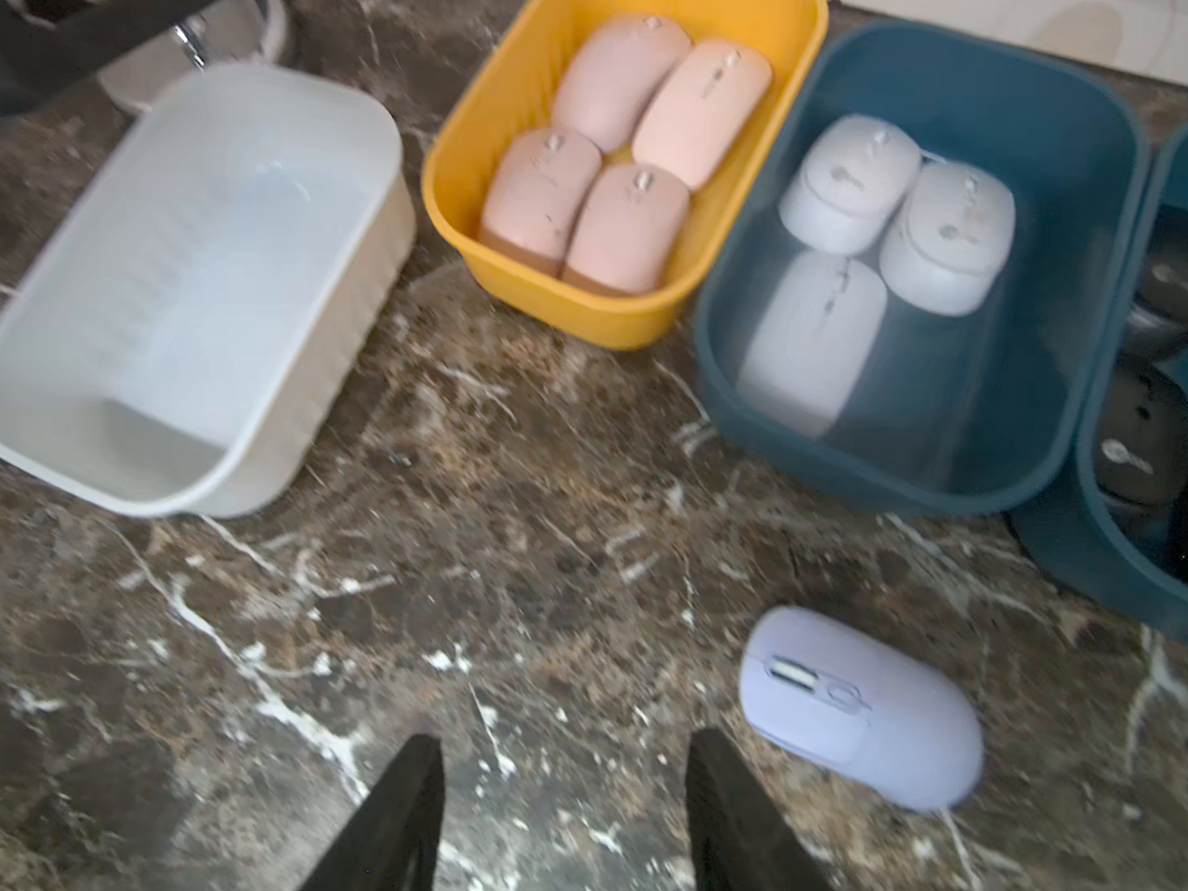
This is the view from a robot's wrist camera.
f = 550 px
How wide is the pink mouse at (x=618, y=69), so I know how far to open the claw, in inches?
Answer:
2.2 inches
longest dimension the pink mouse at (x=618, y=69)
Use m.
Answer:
0.091 metres
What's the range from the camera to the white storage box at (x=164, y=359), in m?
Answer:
0.347 metres
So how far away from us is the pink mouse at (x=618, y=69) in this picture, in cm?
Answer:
35.0 centimetres
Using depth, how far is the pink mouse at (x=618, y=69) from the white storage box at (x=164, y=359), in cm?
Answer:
33.8 centimetres
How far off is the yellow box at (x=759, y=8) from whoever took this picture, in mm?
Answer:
341 millimetres
